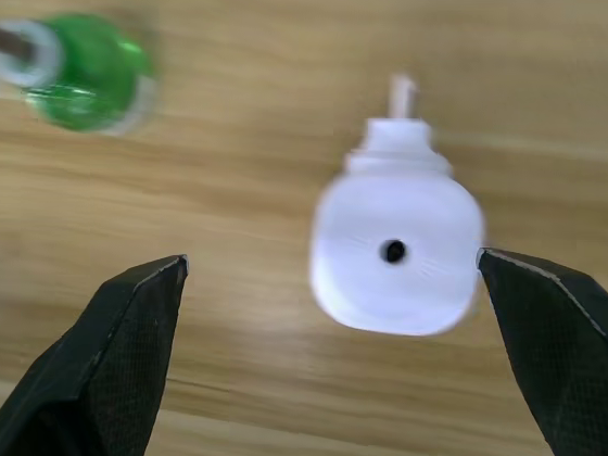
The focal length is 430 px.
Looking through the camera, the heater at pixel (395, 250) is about 0.13 metres away.
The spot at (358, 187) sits 0.13 metres from the camera.
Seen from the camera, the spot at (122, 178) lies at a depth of 0.18 metres.
